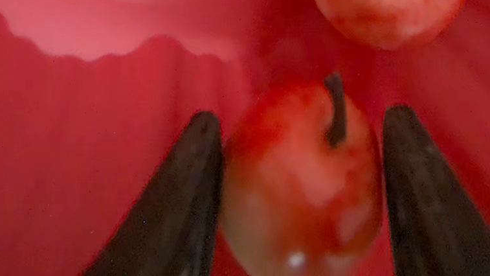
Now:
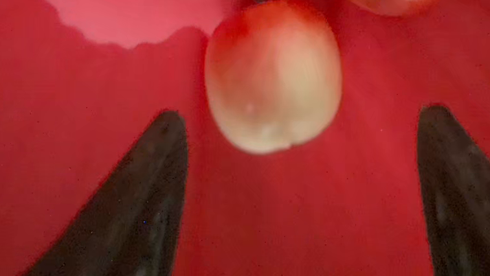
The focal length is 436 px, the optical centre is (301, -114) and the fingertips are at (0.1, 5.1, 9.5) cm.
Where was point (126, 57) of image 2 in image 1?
[88, 71]
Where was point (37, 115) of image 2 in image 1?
out of view
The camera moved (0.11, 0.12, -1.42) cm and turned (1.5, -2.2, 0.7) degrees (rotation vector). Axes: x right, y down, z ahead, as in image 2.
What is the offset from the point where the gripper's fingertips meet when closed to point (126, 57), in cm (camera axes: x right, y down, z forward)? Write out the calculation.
In image 1: (88, 71)
Lens distortion: small
Corrected for the turn = (88, 71) rotated by (-1.5, 2.2, -0.7) degrees = (108, 84)
Disparity in y = 84 − 57 = 27 px
Pixels from centre = 84 − (-114) = 198 px
Depth = (focal length × move down − pixels from centre × move ahead) / disparity = (436 × 0.12 − 198 × (-1.42)) / 27 = (52.32 − (-281.16)) / 27 = 333.48 / 27 = 12.4 cm
Right of the camera ≈ -4.9 cm
Down from the camera ≈ 4.5 cm
Offset = (right, down, depth) − fingertips = (-4.9, 4.5, 12.4) − (0.1, 5.1, 9.5) = (-5.0, -0.6, 2.9) cm
Between the fingers? no
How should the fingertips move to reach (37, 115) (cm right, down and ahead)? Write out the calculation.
In image 1: out of view, so can't triangulate
Depth ≈ 10.8 cm
Right of the camera ≈ -6.6 cm
Down from the camera ≈ 5.3 cm
Offset = (right, down, depth) − fingertips = (-6.6, 5.3, 10.8) − (0.1, 5.1, 9.5) = (-6.7, 0.2, 1.3) cm
Between the fingers? no
